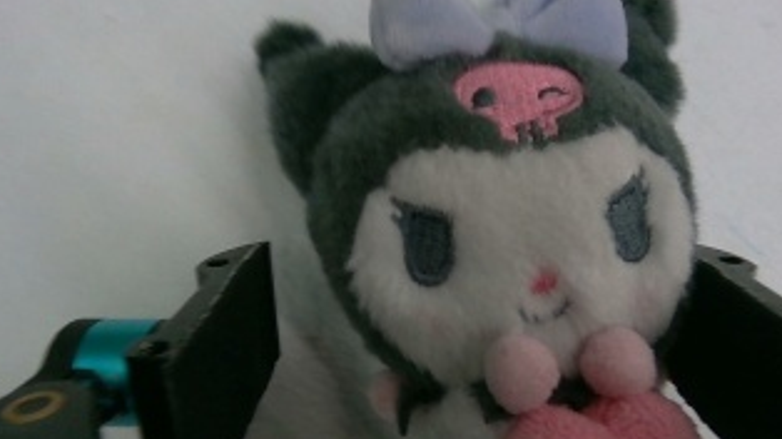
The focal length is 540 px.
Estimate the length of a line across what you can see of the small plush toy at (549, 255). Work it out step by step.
True span: about 5.5 cm
Endpoints: (330, 280), (694, 240)
Span in pixels = sqrt((694 - 330)^2 + (280 - 240)^2) = 366 px
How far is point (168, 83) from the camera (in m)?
0.126
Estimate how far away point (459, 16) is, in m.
0.085
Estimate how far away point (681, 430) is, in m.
0.068
